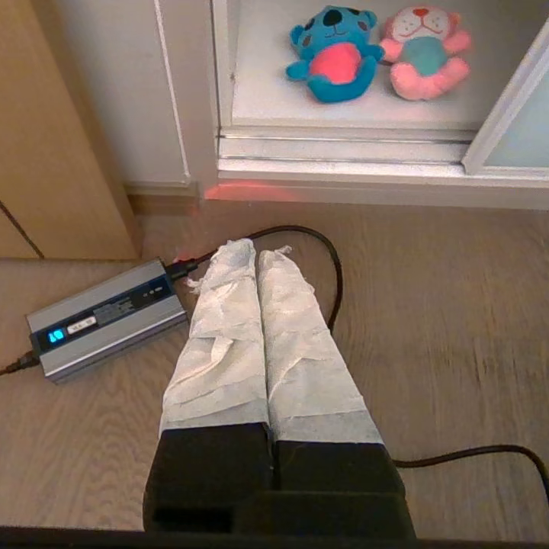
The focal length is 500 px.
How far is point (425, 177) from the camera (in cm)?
79.1
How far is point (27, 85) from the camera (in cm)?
47.8
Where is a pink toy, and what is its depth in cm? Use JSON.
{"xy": [426, 50], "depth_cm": 79.0}
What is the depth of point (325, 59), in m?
0.800
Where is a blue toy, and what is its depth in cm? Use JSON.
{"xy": [336, 52], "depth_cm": 79.3}
